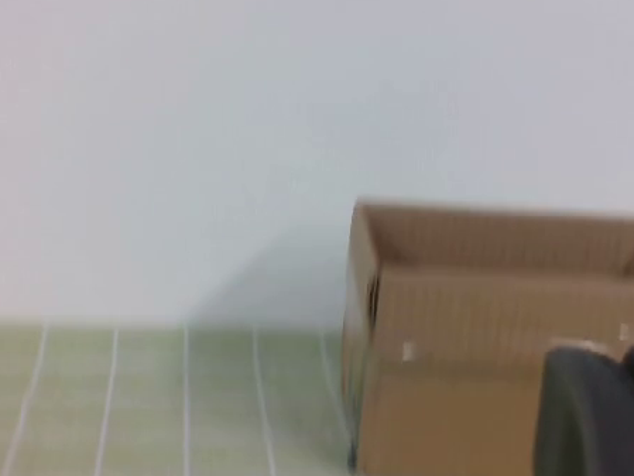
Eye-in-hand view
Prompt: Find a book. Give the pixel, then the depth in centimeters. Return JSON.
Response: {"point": null, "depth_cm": null}

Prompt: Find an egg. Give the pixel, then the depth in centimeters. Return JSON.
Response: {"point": null, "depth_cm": null}

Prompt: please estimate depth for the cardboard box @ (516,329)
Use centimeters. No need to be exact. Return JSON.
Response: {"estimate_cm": 44}

